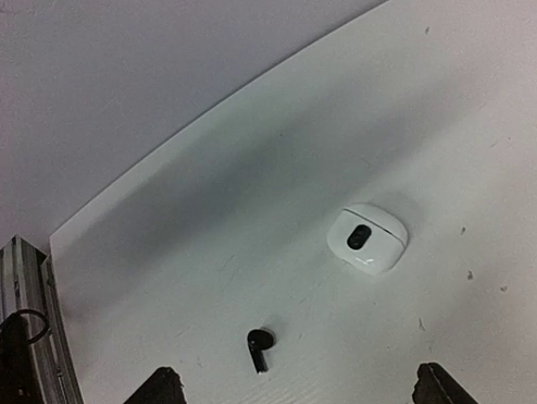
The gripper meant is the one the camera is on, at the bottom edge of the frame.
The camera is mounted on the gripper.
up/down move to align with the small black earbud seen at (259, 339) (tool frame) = down: 4.4 inches
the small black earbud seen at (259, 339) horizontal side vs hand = left
